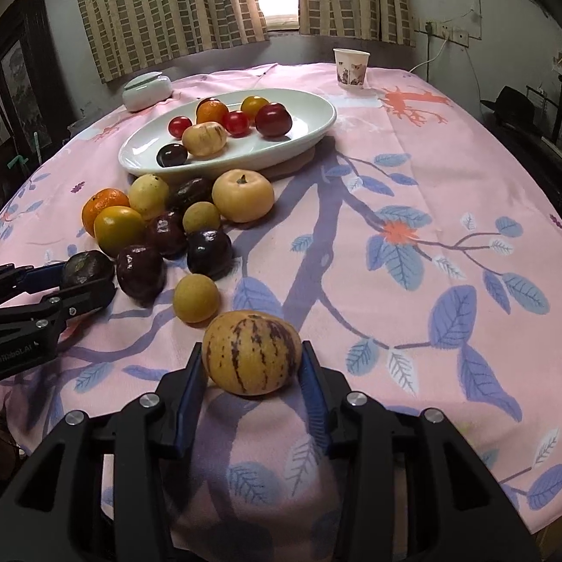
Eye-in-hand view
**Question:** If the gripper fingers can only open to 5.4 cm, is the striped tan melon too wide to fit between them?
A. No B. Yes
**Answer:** A

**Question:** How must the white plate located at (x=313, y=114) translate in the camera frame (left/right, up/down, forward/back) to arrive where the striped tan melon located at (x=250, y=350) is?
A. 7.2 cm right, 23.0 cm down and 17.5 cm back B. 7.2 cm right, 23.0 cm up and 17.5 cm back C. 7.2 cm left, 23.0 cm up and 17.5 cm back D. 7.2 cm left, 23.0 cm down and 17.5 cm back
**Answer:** D

